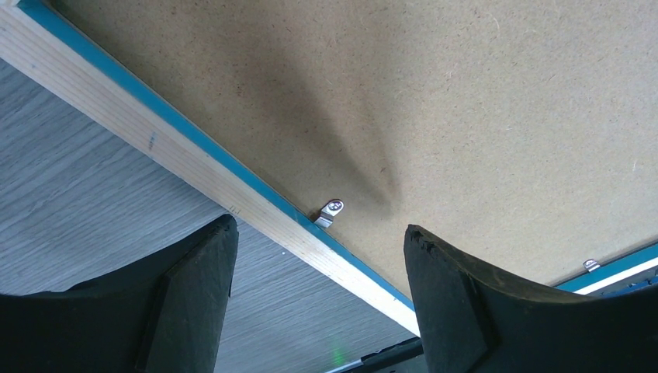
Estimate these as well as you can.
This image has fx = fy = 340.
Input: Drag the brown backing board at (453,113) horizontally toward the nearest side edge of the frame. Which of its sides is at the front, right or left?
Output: right
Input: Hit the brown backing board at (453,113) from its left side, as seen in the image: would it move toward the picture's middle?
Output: no
